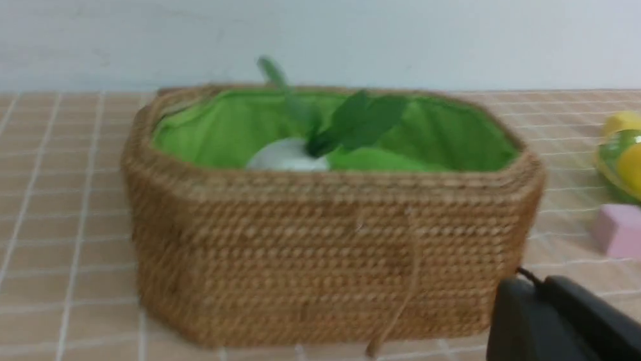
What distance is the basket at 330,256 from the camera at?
33.5 cm.

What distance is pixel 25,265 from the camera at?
40.6 cm.

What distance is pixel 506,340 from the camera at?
10.5 cm.

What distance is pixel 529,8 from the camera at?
81.8 cm.

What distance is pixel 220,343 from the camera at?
35.1 cm.

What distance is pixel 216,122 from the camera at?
42.8 cm.

